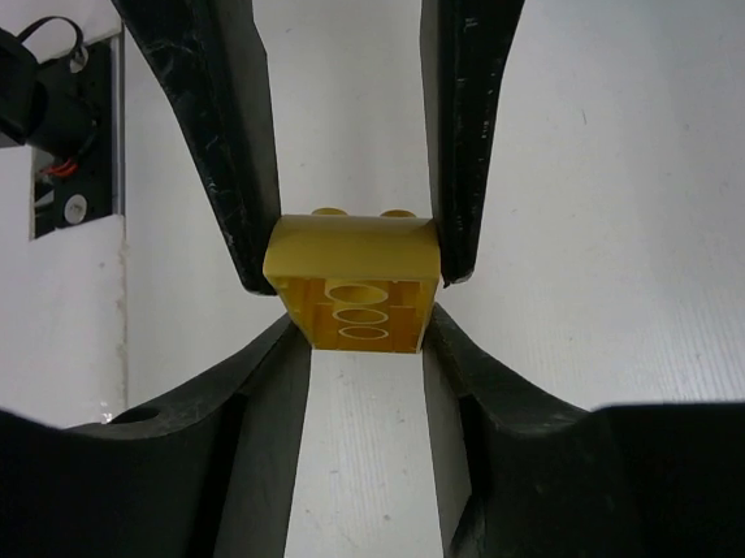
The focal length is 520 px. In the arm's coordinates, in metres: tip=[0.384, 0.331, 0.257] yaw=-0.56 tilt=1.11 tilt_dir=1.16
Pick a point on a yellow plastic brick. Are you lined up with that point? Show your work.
Yellow plastic brick: pixel (354, 279)
Where the gripper would land if it went straight down: (366, 316)
Offset right in the image ≈ 0.016 m (as if seen from straight overhead; perspective puts the point's pixel left of the landing spot)
Offset up in the image ≈ 0.002 m
Image right, in the arm's axes = (cos(yaw), sin(yaw)) = (cos(-0.56), sin(-0.56)) = (0.847, -0.531)
Image up, in the arm's axes = (-sin(yaw), cos(yaw)) = (0.531, 0.847)
Move = offset right * image right + offset up * image up = 0.016 * (0.847, -0.531) + 0.002 * (0.531, 0.847) = (0.015, -0.007) m
Goal = tip + move = (0.384, 0.331) + (0.015, -0.007) = (0.399, 0.324) m
Distance to move = sqrt(0.015^2 + (-0.007)^2) = 0.017 m
Lined up (within 0.02 m)? 0.017 < 0.02, so yes
